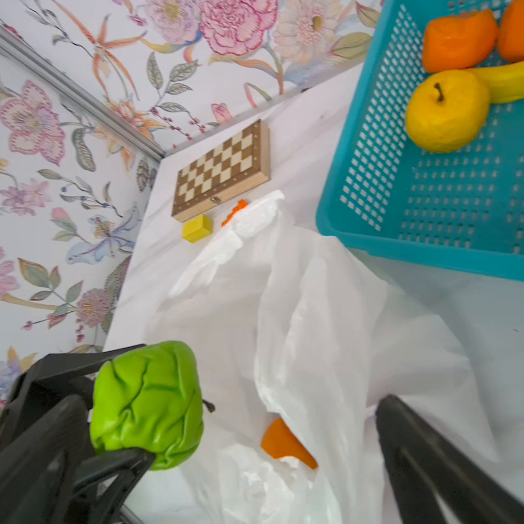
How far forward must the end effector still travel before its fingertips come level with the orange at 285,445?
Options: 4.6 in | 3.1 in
4.6 in
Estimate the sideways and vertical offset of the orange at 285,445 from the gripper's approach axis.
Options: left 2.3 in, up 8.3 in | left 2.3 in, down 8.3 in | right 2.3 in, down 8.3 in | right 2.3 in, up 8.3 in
right 2.3 in, down 8.3 in
